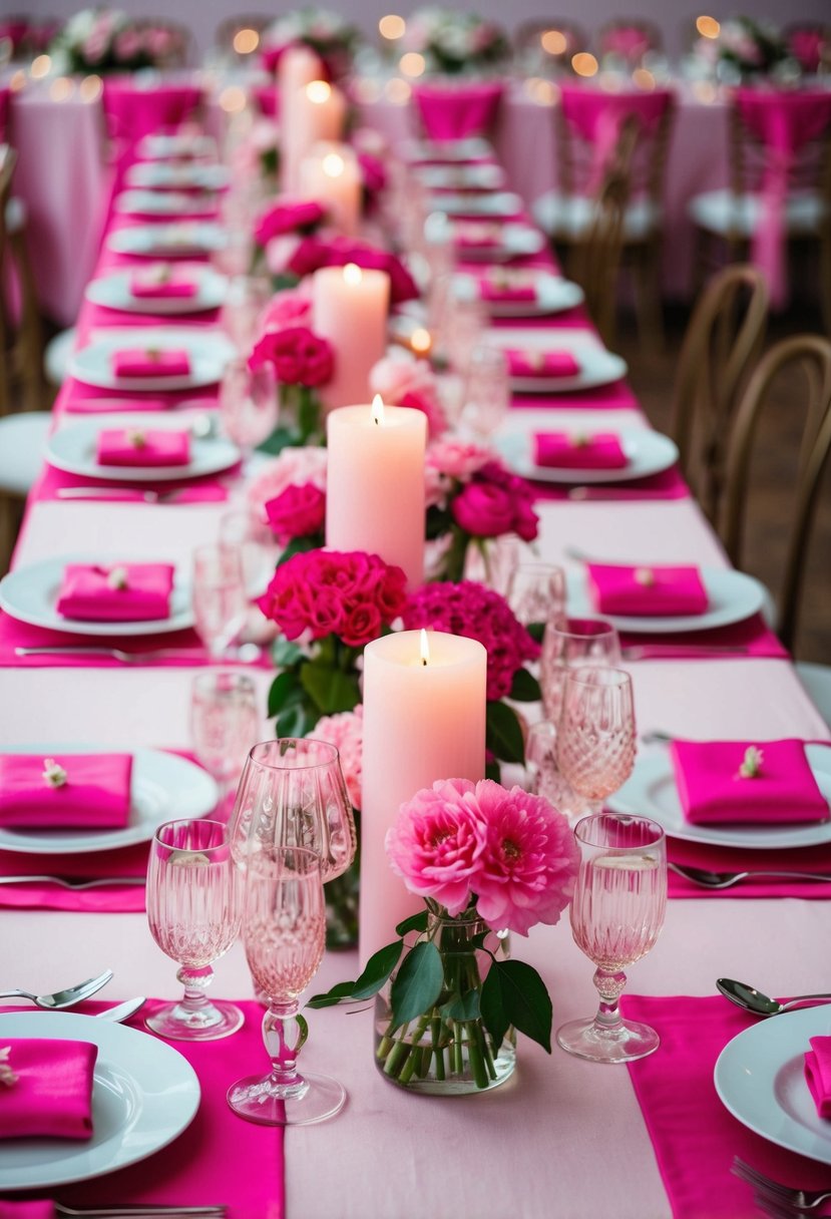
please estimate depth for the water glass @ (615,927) The water glass @ (615,927) sits about 1.63 m away.
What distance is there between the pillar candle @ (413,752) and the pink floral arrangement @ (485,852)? They're about 0.10 m apart.
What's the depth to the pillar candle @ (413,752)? Somewhere near 1.61 m.
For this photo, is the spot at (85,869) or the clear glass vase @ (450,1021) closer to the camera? It's the clear glass vase @ (450,1021).
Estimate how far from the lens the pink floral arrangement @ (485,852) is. It's about 1.54 m away.
